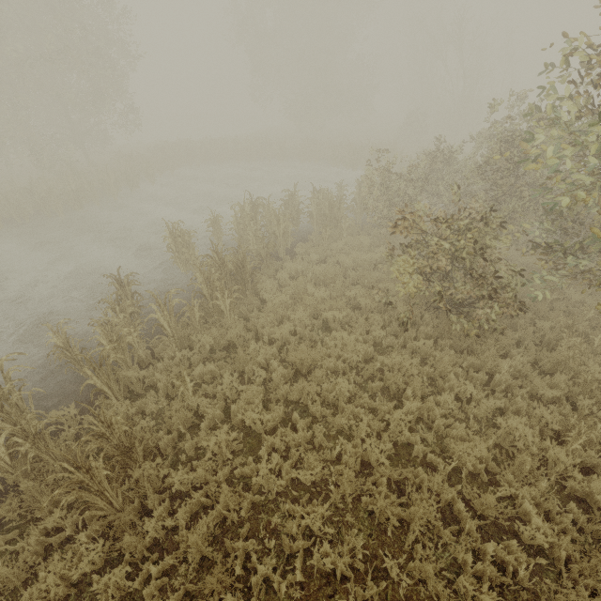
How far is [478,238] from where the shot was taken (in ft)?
22.3

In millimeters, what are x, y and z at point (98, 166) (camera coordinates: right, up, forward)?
(-13690, 9052, 20328)

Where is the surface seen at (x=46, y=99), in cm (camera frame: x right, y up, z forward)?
(-1832, 1453, 2167)

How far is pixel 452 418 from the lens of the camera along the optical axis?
19.0 ft

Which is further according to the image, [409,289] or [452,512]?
[409,289]

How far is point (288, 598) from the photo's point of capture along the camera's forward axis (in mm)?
3910

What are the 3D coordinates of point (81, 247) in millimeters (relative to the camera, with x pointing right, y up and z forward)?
(-9628, 2330, 13195)

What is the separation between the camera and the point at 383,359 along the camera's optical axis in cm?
693

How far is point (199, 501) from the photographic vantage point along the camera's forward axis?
4754mm

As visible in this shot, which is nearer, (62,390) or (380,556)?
(380,556)

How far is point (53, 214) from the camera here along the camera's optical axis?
16766 mm

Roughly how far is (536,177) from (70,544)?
1315 cm

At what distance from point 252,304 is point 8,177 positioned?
25546 mm

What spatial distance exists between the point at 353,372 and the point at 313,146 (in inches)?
921

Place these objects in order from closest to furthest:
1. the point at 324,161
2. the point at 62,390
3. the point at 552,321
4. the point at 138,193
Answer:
1. the point at 62,390
2. the point at 552,321
3. the point at 138,193
4. the point at 324,161

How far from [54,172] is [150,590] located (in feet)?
75.3

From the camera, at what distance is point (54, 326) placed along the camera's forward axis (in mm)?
8758

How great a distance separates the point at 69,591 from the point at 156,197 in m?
19.3

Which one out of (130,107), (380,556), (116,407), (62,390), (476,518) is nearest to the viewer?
(380,556)

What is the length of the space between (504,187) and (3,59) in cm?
2699

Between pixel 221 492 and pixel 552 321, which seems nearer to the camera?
pixel 221 492

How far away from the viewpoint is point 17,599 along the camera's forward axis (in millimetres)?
3975

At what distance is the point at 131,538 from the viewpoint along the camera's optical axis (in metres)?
4.16
